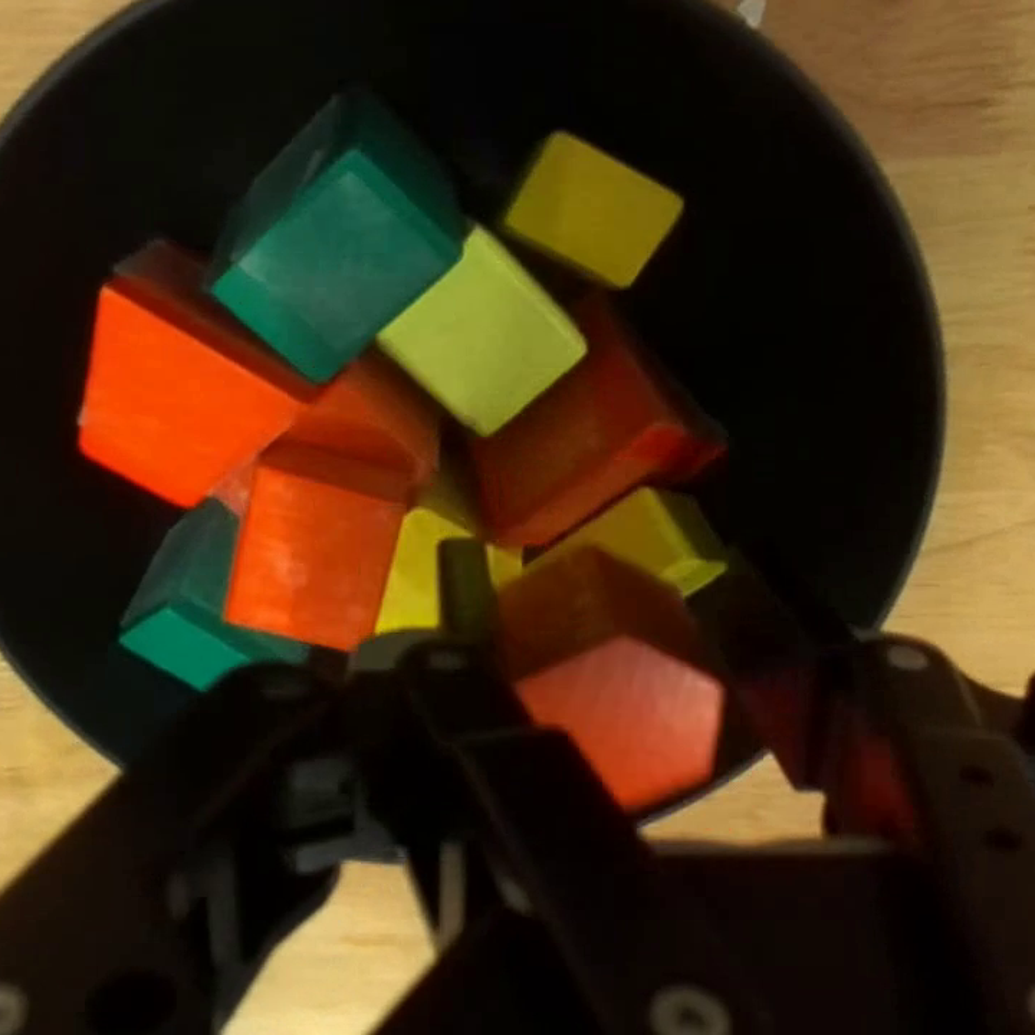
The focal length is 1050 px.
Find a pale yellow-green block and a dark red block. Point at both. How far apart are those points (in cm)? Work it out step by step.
Pale yellow-green block: at (488, 338), depth ≈ 19.8 cm
Dark red block: at (581, 430), depth ≈ 20.1 cm
Gap in the image plane ≈ 2.5 cm
Depth gap = 20.1 - 19.8 = 0.3 cm
Distance = sqrt(gap in the image plane^2 + depth gap^2) = sqrt(2.5^2 + 0.3^2) = 2.5 cm
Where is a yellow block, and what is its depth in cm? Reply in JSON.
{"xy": [408, 568], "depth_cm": 20.8}
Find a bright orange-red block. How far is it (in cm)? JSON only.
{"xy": [178, 396], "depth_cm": 18.6}
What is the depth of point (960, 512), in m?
0.25
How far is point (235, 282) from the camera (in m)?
0.18
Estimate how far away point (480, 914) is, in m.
0.10
